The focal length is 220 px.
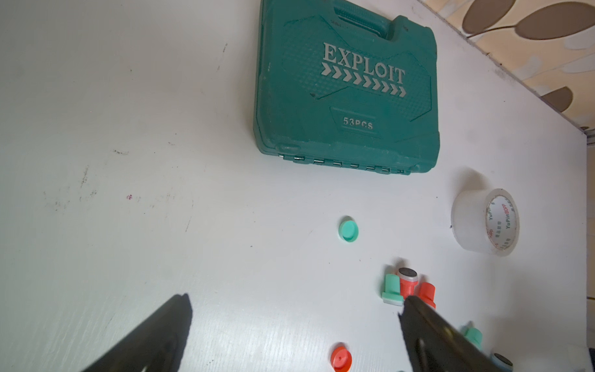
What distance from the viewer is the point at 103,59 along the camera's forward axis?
21.1cm

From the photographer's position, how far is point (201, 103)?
9.44 inches

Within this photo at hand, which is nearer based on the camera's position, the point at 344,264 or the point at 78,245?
the point at 78,245

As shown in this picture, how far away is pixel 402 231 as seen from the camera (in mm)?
328

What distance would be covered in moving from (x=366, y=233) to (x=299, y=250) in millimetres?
100

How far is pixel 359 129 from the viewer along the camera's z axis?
0.246 meters

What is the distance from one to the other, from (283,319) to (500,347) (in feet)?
1.365

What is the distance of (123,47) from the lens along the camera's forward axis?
0.217m

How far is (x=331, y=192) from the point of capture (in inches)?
11.42

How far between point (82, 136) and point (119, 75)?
6.5cm

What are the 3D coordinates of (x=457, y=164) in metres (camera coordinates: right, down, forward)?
(0.280, -0.035, 0.385)

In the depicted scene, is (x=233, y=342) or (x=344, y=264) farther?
(x=344, y=264)

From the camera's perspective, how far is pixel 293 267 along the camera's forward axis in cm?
26.3

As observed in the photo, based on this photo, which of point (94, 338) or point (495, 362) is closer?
point (94, 338)

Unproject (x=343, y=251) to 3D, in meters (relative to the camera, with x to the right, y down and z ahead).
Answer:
(0.061, 0.081, 0.289)

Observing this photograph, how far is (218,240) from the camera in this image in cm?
23.6

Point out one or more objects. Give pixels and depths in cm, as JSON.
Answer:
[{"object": "green case", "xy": [346, 82], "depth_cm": 24.7}]

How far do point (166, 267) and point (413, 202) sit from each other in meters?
0.338
